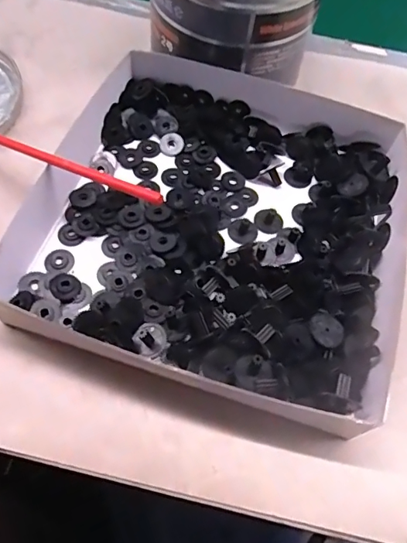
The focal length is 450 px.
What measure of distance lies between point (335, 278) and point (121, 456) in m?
0.153

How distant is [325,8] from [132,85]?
55.4cm

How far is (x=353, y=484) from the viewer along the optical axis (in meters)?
0.233

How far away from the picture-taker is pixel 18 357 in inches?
9.87

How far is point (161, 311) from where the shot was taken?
258 millimetres

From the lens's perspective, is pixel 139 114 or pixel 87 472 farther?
pixel 139 114

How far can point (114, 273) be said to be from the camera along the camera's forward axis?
0.891 feet

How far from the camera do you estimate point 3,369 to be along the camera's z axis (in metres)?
0.247

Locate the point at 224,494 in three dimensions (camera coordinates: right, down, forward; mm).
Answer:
(10, 107, 229)

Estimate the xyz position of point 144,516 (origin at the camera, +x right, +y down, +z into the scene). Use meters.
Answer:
(-0.059, 0.240, 0.470)

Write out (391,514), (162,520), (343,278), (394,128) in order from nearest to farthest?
(391,514)
(343,278)
(394,128)
(162,520)

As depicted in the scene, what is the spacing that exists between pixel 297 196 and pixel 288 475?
0.572ft

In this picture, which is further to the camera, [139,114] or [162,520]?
[162,520]

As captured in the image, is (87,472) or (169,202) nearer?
(87,472)

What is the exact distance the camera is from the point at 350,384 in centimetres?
23.2

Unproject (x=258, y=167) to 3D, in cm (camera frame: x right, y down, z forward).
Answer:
(4.0, -7.6, 31.6)

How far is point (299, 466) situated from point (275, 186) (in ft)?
0.577

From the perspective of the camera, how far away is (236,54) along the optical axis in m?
0.299

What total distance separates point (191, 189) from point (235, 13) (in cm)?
11.8

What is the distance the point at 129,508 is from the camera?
1.539ft

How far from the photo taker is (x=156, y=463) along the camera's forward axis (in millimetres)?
232

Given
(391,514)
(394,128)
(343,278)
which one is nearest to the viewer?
(391,514)

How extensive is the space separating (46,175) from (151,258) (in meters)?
0.080
